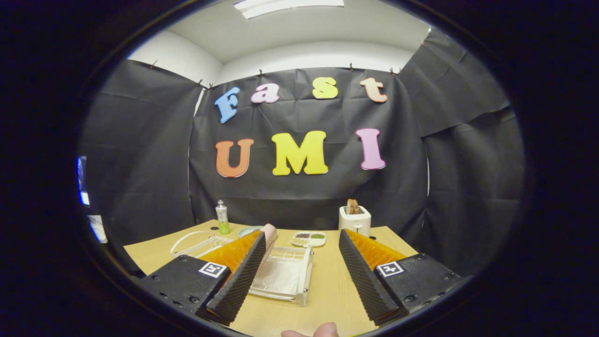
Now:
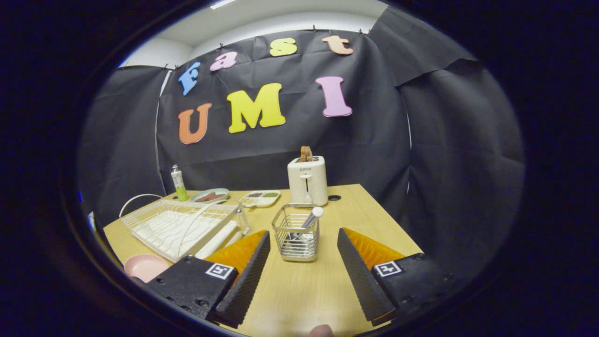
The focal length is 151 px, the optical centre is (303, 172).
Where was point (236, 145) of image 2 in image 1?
[278, 187]
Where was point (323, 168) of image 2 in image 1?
[370, 220]
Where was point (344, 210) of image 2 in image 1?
hidden
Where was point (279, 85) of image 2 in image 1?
[323, 133]
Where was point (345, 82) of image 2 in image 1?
[380, 134]
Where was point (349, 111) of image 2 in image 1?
[383, 165]
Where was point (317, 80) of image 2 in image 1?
[357, 132]
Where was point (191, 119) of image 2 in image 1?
[230, 151]
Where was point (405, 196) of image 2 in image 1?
[419, 233]
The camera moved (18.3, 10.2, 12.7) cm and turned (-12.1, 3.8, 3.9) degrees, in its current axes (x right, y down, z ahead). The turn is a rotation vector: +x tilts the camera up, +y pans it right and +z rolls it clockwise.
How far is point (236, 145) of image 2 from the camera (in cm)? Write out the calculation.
Same point in image 1: (278, 187)
Lens distortion: too large to triangulate
Estimated depth ≈ 79.9 cm
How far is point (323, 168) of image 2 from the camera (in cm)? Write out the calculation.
Same point in image 1: (370, 220)
Lens distortion: too large to triangulate
Estimated depth ≈ 47.6 cm
